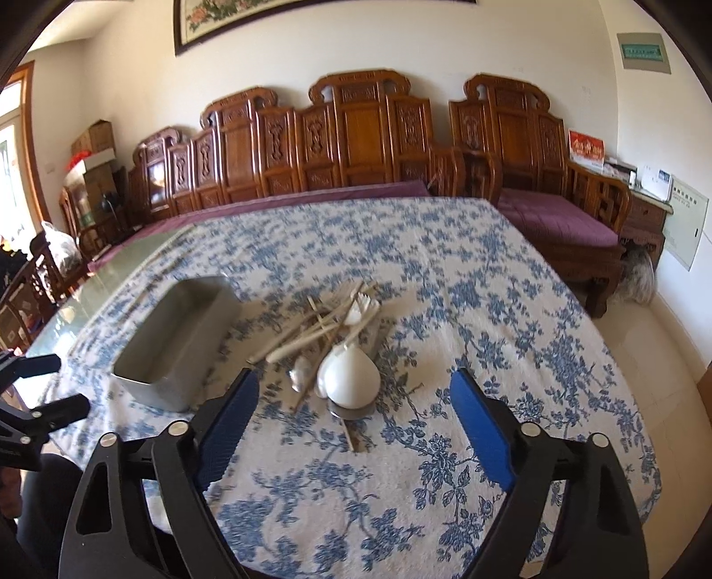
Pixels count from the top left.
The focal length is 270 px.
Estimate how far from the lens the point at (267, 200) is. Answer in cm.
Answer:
133.1 centimeters.
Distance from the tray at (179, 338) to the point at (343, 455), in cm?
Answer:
30.3 centimeters.
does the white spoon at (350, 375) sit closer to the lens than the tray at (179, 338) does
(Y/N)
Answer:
Y.
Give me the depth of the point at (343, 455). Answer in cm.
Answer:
21.2 centimeters.
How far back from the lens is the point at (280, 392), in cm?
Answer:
27.2 centimeters.
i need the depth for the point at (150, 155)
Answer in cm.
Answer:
132.1 centimeters.
